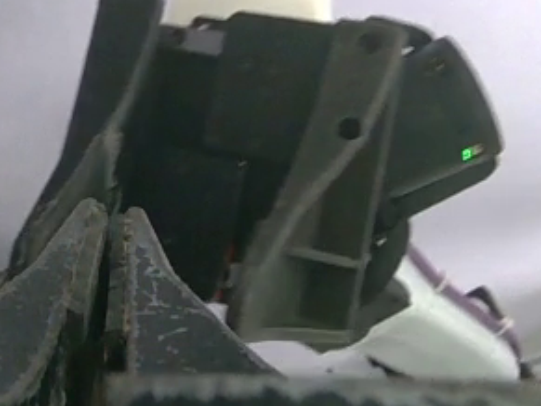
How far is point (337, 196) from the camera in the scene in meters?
0.25

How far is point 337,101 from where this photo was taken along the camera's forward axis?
9.79 inches

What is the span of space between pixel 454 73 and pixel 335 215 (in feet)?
0.37

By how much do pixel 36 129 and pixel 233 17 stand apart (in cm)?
53.0

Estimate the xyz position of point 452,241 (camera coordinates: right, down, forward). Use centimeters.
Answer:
(17.8, 3.6, 84.9)

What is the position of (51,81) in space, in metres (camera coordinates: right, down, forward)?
(-0.210, -0.116, 0.740)

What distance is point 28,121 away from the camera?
753 mm

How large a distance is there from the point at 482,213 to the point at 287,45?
608 millimetres

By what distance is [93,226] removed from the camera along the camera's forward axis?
126mm

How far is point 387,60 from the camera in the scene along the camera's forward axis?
0.841 feet

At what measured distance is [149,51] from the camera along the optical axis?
260 mm

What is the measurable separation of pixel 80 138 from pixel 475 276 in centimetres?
69.1

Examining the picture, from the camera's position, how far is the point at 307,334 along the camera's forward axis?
0.788 ft

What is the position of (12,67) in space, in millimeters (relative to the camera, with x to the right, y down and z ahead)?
(-247, -128, 734)

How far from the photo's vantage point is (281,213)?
0.21 m

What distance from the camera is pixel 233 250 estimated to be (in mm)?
272

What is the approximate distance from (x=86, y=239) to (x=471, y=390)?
0.09 metres
